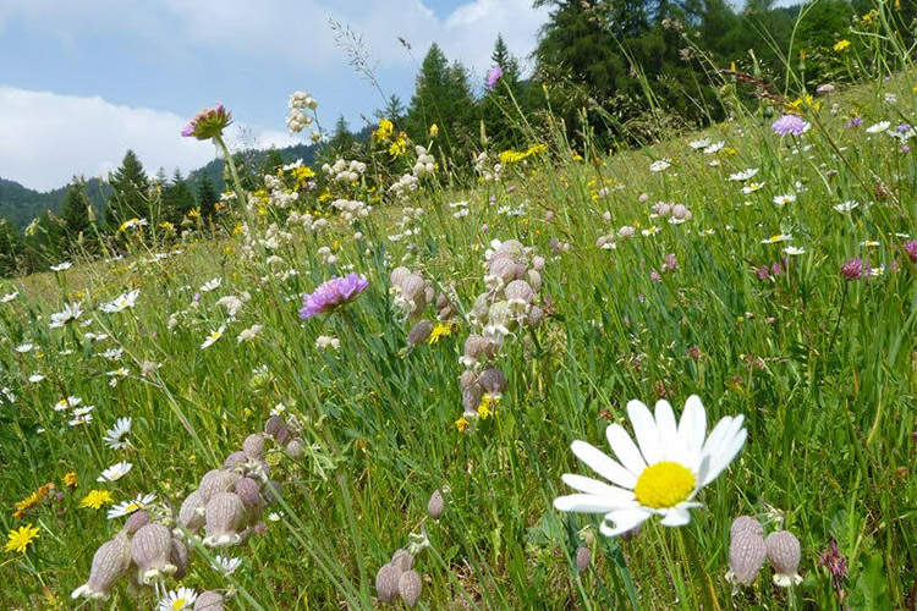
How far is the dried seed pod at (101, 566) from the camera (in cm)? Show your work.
Edge pixels: (123, 532), (77, 599)
Actual span ~ 2.9 cm
Span in pixels = sqrt((123 - 77)**2 + (599 - 532)**2) = 81 px
Focal length ~ 770 px
Depth = focal length * actual span / span in pixels = 770 * 2.9 / 81 = 27.6 cm
